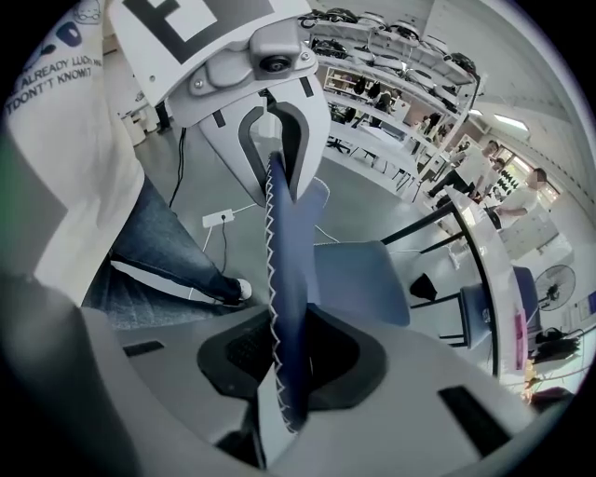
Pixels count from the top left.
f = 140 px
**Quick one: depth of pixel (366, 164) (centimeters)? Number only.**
226.0

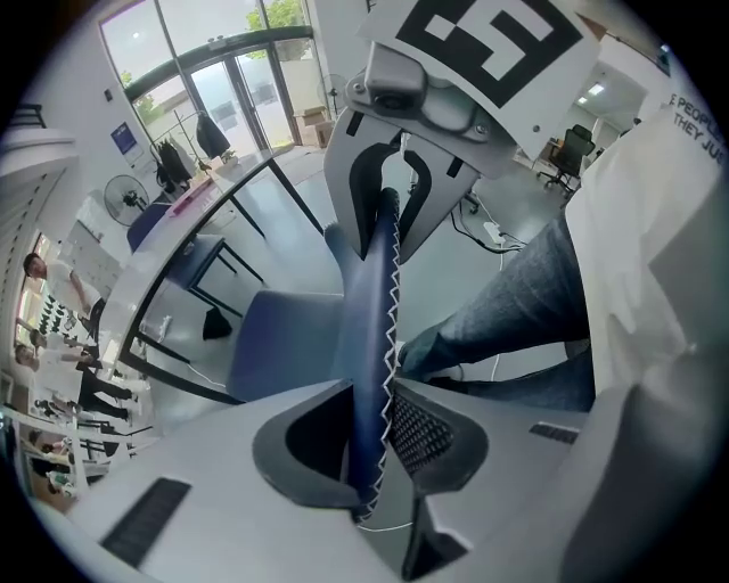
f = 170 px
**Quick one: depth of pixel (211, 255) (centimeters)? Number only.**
82.3

